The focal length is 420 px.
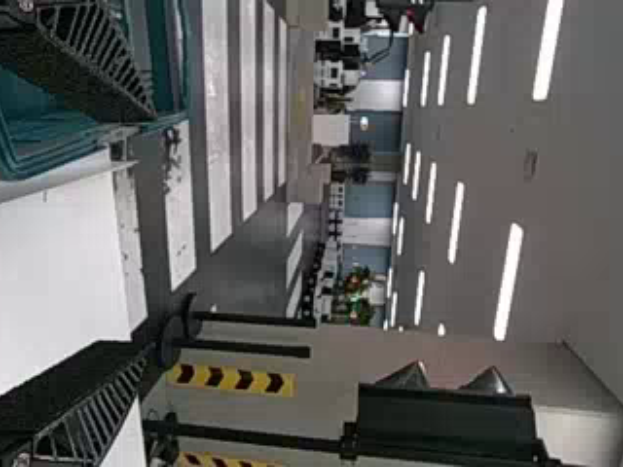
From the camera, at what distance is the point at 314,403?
8.452 feet

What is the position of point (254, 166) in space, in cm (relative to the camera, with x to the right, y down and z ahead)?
(-62.0, -72.3, 453.5)

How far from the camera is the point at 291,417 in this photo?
2611 mm

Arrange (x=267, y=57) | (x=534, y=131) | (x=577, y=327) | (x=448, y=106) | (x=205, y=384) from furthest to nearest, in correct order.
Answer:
(x=448, y=106) > (x=267, y=57) > (x=534, y=131) > (x=577, y=327) > (x=205, y=384)

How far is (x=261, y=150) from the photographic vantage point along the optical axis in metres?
4.836

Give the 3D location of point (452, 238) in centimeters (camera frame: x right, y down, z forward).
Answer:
(217.9, 7.5, 656.2)

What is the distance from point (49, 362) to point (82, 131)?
0.324 metres

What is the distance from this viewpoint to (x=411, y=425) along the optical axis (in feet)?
5.730

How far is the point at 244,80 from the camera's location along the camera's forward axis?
12.930 feet

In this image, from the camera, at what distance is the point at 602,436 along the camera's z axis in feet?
7.842

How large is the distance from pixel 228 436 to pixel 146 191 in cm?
129.6

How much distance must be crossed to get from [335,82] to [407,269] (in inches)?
195.86

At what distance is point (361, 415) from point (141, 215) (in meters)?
1.461

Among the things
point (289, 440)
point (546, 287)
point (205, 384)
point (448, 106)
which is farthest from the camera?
point (448, 106)

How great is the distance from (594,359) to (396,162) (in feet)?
37.112

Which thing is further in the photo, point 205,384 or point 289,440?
point 205,384

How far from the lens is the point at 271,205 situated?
5.541 metres

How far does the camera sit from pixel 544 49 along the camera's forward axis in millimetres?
3663

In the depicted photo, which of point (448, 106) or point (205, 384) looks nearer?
point (205, 384)

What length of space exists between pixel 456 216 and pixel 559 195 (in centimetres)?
313.5

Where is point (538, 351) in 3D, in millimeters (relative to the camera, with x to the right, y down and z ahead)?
(1596, 831, 2981)

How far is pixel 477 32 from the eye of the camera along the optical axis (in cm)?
578.7

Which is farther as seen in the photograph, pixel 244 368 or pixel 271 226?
pixel 271 226
